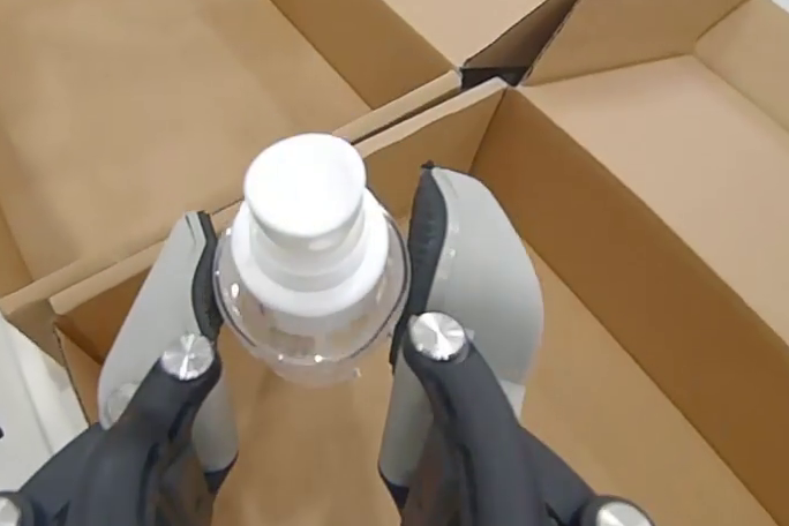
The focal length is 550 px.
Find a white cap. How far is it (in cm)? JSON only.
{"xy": [307, 235], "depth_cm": 8.6}
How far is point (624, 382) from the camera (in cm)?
24.6
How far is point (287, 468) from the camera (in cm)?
22.1
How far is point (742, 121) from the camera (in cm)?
31.1
